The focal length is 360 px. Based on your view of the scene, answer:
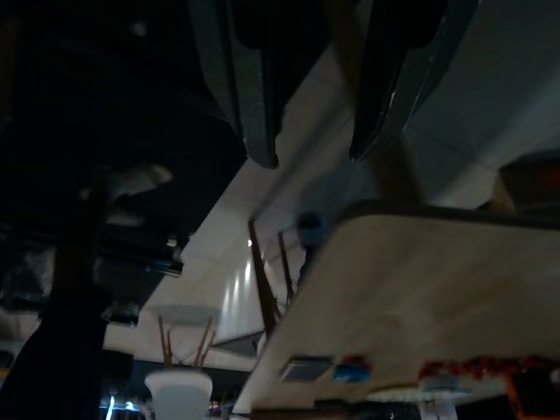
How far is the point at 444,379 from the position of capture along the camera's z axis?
2.460 feet

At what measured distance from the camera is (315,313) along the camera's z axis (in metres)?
0.43

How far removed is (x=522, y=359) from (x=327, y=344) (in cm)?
37.5

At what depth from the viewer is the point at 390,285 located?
362 mm

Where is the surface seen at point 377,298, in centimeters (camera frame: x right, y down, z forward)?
(10.3, 9.3, 39.1)

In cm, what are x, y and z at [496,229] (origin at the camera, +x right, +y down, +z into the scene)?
(16.2, 1.5, 27.7)

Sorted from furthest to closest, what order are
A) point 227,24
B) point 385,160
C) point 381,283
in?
point 385,160, point 381,283, point 227,24

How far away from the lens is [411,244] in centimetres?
29.3

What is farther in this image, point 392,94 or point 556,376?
point 556,376

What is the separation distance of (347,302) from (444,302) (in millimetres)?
107

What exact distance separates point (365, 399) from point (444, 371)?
40.1 centimetres

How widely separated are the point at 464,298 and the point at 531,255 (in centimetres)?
10.0

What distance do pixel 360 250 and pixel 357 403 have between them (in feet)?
3.08

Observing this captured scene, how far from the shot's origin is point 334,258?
0.31 meters

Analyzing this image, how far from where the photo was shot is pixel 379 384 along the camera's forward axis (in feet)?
2.79

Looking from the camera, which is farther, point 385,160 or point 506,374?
point 506,374

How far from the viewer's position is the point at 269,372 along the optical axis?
0.71 metres

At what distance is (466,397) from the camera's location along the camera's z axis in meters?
1.05

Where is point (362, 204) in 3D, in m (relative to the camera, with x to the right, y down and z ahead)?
(0.060, -0.005, 0.267)

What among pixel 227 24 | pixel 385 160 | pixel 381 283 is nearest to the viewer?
pixel 227 24

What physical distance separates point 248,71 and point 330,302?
35.8 centimetres

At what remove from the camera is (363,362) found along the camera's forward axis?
644 millimetres
